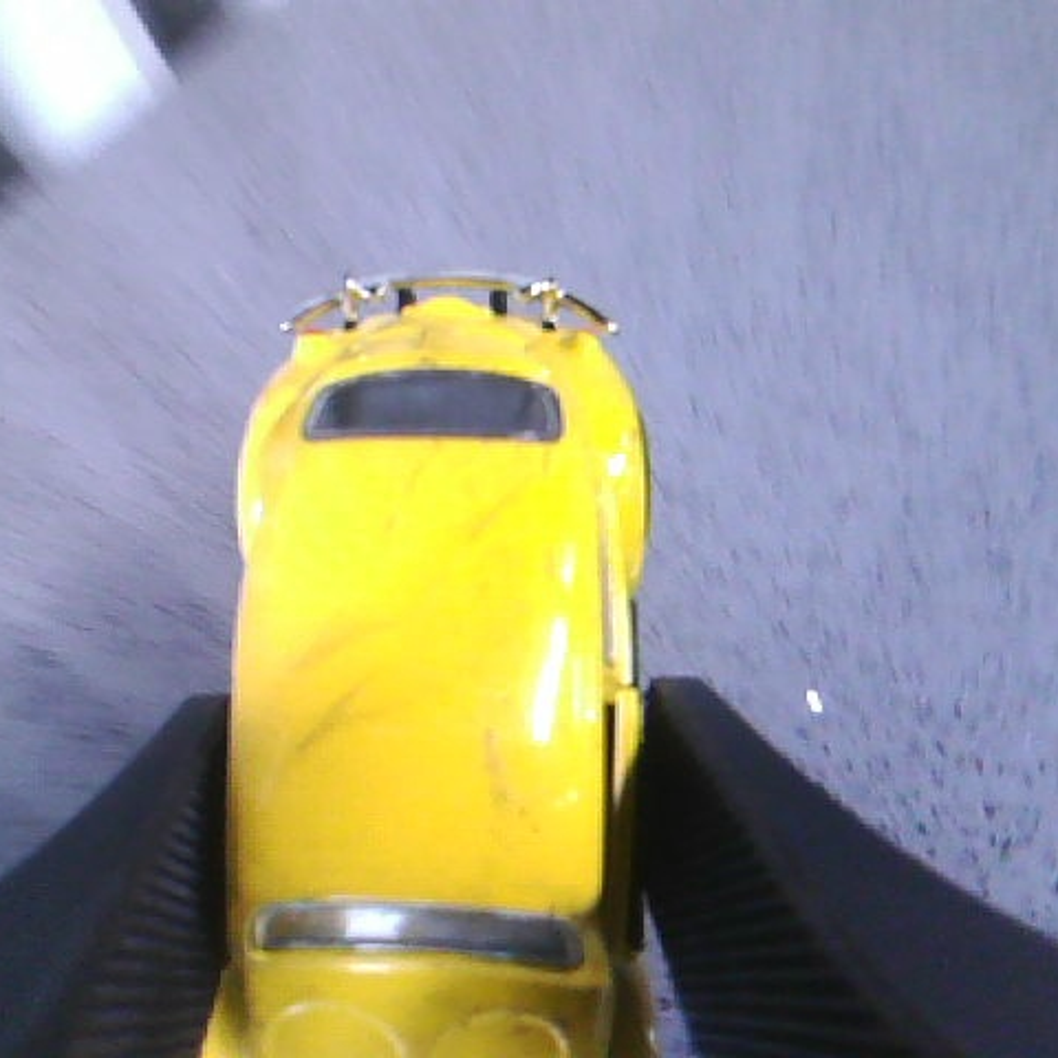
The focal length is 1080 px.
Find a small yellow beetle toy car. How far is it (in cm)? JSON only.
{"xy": [444, 472], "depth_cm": 10.1}
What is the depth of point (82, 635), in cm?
34.2
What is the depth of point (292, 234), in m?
0.397
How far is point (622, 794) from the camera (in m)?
0.101
